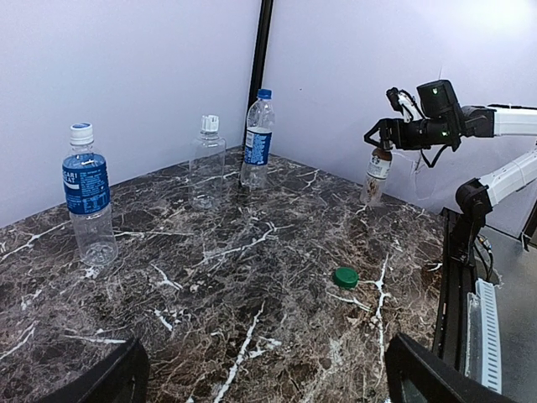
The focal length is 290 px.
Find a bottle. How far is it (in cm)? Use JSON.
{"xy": [86, 188], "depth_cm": 31.8}
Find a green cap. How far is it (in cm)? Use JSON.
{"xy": [346, 277], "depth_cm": 42.6}
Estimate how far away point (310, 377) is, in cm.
27.7
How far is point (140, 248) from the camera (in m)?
0.435
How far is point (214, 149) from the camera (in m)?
0.518
